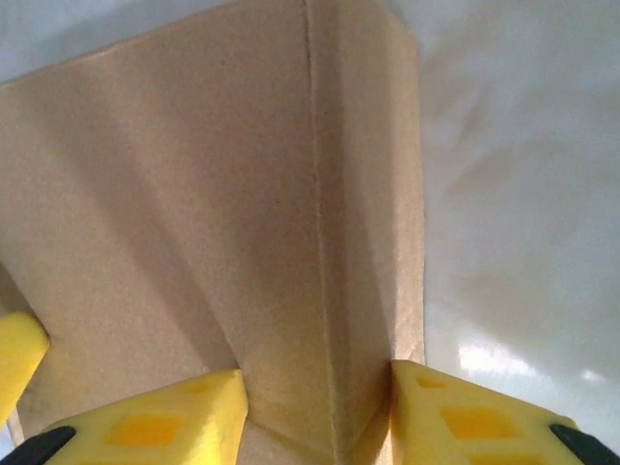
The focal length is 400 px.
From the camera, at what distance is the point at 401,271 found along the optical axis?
9.3 centimetres

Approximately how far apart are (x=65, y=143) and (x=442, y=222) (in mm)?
99

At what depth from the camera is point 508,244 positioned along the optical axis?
0.10 m

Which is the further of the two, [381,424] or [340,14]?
[381,424]

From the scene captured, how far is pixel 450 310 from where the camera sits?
0.11 m

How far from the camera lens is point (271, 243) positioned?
0.07 m

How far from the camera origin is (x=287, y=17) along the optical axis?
6.2 cm

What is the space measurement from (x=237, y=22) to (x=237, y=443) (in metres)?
0.09

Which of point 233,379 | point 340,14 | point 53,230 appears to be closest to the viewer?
point 340,14

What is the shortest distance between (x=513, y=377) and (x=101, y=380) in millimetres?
119

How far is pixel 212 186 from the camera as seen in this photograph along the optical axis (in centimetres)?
7.7

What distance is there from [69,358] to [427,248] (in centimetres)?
11.8

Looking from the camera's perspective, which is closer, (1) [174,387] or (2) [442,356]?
(1) [174,387]

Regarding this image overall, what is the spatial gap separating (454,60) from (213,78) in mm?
59

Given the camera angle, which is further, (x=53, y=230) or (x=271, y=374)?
(x=53, y=230)

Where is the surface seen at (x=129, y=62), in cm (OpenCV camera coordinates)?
(-3.7, -3.5, 8.1)

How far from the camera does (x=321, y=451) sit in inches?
3.15

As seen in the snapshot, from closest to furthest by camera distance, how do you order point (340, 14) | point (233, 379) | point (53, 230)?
point (340, 14) < point (233, 379) < point (53, 230)

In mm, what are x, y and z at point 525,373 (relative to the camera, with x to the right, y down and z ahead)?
(56, 37, 103)

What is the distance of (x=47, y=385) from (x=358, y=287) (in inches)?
5.23

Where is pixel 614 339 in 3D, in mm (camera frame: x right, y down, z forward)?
(71, 25, 92)

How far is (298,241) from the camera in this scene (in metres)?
0.07

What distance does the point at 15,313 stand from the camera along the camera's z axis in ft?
0.42
